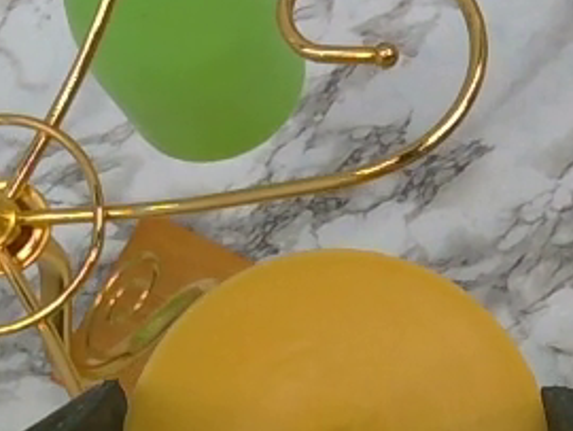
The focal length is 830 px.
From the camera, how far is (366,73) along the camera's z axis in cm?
56.0

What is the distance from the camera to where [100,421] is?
5.13 inches

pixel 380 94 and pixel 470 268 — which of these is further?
pixel 380 94

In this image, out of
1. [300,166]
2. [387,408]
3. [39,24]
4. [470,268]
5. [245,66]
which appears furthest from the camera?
[39,24]

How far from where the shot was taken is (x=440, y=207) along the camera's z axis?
1.724ft

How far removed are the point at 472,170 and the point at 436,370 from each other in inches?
15.94

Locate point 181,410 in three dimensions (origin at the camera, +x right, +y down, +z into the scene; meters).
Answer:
(-0.018, 0.034, 0.145)

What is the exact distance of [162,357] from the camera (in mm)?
148

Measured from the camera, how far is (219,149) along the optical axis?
0.354m

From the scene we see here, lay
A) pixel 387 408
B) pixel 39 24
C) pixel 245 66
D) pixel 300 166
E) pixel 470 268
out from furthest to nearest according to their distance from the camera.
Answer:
pixel 39 24, pixel 300 166, pixel 470 268, pixel 245 66, pixel 387 408

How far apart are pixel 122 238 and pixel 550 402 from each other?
447 mm

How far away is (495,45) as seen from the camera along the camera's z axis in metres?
0.550

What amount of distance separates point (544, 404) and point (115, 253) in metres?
0.442

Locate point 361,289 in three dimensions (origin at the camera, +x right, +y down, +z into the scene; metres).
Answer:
(0.013, 0.013, 0.146)

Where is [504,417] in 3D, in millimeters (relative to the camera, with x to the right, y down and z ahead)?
(36, 34, 134)

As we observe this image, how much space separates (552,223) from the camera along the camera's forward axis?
510 mm

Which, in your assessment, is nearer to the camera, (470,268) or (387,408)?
(387,408)

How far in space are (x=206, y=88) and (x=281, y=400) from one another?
0.195m

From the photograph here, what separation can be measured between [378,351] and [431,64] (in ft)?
1.434

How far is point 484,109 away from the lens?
1.769ft

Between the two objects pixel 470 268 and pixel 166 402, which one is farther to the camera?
pixel 470 268

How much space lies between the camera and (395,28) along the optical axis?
22.26 inches
